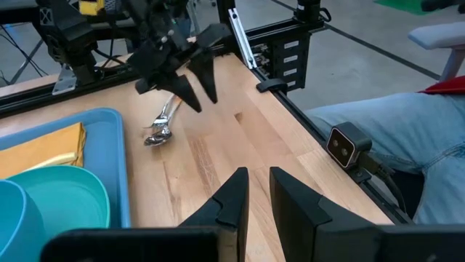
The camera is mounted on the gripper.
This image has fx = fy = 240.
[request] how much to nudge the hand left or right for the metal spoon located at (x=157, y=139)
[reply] left by 0.140 m
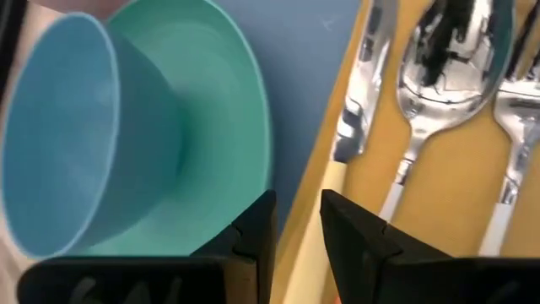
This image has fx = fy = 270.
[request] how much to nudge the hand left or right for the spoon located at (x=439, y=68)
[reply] right by 0.066 m
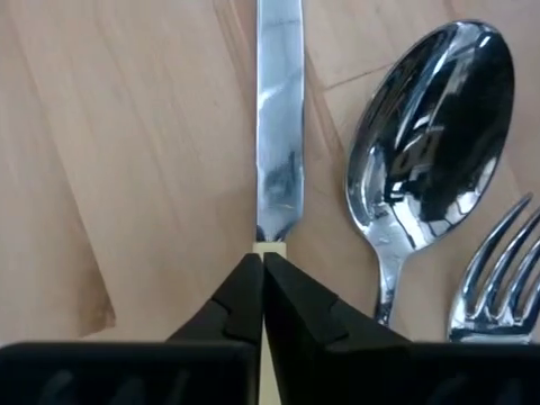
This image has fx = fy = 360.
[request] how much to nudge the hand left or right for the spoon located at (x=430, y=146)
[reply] right by 0.050 m
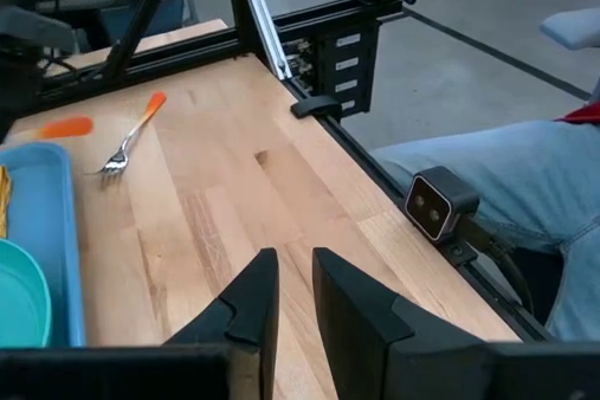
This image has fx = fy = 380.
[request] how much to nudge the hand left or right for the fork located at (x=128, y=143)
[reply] left by 0.167 m
